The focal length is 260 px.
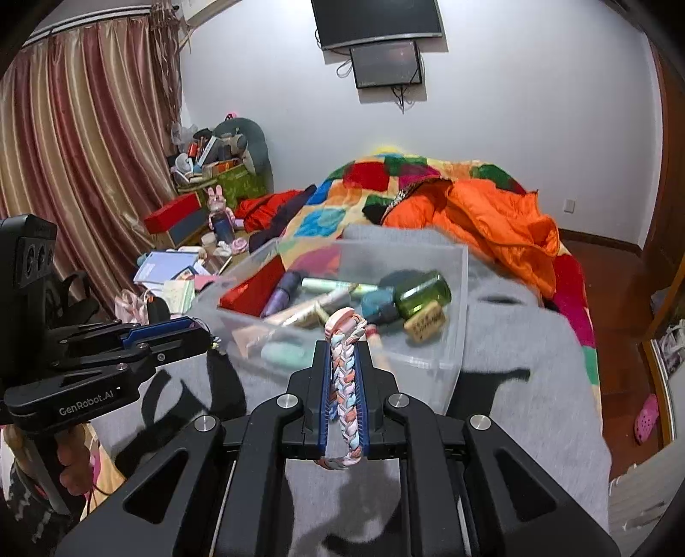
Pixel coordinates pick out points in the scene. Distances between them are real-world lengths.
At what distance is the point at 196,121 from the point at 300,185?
115.4cm

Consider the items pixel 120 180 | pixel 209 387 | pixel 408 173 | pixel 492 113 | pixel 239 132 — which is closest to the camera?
pixel 209 387

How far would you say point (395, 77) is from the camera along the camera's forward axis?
1152 mm

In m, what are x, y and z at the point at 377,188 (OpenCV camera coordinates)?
(0.128, -0.303, 0.794)

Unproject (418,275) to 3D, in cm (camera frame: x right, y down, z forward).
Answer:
(8.7, -1.0, 27.6)

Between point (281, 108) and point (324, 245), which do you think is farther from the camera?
point (281, 108)

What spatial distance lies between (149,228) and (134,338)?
4.107 ft

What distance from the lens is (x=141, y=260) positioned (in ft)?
4.50

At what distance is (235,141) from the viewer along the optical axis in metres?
1.61

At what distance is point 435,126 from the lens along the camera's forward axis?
1.34 m

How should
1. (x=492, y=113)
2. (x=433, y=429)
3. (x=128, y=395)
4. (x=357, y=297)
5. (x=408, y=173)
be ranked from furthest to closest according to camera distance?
(x=492, y=113), (x=408, y=173), (x=357, y=297), (x=128, y=395), (x=433, y=429)

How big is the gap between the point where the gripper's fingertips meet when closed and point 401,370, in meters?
0.06

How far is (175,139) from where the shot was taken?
1.61 m

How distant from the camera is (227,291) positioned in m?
0.29

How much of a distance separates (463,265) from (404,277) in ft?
0.29

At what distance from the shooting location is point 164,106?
4.691 ft

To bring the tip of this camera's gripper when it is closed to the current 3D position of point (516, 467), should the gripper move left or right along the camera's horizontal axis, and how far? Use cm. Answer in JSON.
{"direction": "right", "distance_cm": 4.7}

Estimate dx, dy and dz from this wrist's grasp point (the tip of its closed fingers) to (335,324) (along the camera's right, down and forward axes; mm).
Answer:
(-2, -16, 2)

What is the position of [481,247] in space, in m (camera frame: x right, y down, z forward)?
(0.250, -0.064, 0.406)

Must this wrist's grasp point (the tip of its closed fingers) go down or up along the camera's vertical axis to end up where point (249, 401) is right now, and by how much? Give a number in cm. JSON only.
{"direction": "down", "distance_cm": 7.4}

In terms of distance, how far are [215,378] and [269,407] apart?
0.715 ft

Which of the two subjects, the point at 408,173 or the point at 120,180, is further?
the point at 120,180

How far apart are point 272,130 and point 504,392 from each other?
2.02 metres

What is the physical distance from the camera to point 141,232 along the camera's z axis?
1.47m

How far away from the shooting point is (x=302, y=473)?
0.526 feet

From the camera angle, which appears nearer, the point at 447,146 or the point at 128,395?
the point at 128,395

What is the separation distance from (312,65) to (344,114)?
1.402 ft
